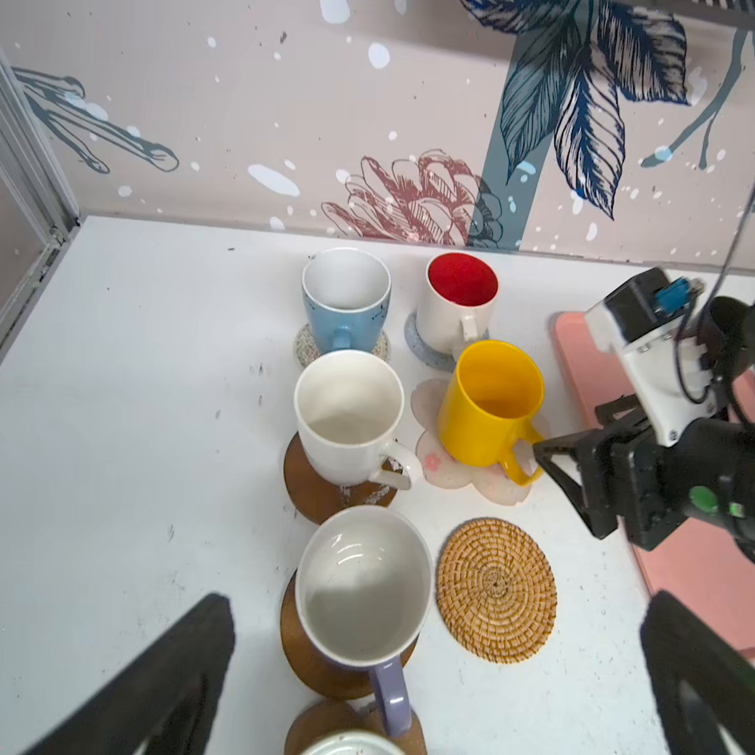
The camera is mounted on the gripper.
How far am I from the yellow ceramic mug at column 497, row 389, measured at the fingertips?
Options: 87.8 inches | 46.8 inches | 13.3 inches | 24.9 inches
13.3 inches
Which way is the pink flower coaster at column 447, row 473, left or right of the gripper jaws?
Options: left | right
right
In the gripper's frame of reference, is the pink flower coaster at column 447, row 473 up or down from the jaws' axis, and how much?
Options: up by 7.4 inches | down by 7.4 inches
down by 7.4 inches
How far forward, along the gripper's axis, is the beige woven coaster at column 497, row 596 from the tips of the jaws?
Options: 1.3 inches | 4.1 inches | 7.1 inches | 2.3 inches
7.1 inches
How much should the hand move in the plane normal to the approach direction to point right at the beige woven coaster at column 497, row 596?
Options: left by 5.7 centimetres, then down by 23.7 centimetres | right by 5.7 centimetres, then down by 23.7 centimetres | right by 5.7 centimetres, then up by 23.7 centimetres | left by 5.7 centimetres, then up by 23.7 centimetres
right by 5.7 centimetres, then down by 23.7 centimetres
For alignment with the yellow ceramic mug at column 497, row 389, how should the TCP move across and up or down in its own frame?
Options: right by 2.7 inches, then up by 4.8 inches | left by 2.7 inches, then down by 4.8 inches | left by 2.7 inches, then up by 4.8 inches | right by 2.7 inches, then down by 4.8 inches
right by 2.7 inches, then down by 4.8 inches
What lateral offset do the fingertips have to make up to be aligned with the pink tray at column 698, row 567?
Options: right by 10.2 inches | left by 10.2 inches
right by 10.2 inches
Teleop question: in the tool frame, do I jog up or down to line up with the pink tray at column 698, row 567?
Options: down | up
down
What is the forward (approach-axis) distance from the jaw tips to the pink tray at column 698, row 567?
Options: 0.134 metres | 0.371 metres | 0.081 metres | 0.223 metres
0.223 metres
